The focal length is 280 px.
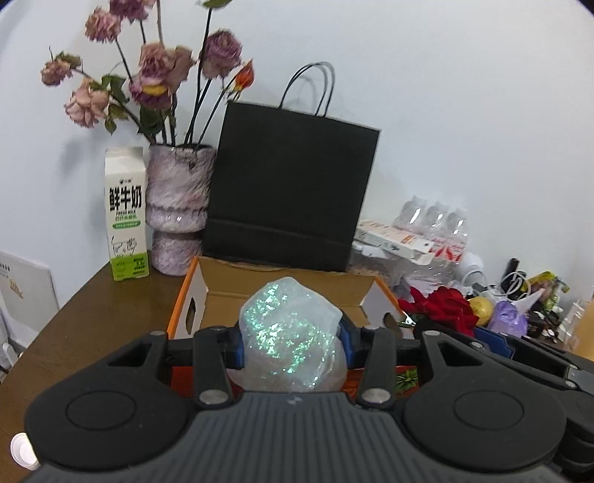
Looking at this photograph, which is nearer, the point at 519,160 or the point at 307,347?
the point at 307,347

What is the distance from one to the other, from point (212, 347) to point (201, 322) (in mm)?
343

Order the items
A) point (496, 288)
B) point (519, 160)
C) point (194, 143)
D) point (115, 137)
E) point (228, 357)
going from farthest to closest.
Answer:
point (496, 288) > point (519, 160) > point (115, 137) > point (194, 143) > point (228, 357)

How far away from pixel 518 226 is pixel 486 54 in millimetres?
485

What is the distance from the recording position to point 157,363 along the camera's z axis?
0.074m

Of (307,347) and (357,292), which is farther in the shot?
(357,292)

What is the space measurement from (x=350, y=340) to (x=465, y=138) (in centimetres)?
62.8

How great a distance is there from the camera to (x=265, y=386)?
108 mm

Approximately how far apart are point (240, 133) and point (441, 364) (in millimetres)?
431

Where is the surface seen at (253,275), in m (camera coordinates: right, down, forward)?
(-0.073, 0.048, 0.472)

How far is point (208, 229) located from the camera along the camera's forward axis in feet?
1.539

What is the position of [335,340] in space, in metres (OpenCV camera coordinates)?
(0.017, 0.041, 0.118)

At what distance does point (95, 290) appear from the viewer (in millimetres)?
396

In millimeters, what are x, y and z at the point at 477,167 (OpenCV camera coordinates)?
(441, -196, 550)

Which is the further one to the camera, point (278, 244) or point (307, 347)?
point (278, 244)

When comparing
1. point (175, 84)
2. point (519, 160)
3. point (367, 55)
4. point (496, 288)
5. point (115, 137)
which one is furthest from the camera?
point (496, 288)

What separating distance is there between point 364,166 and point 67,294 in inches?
35.95

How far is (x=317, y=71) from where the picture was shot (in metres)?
0.470

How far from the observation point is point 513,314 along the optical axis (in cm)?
43.4

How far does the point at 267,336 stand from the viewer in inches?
4.50

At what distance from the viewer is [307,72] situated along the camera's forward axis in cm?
47.0

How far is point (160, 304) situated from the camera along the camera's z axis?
0.417m

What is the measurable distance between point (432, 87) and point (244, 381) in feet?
2.093
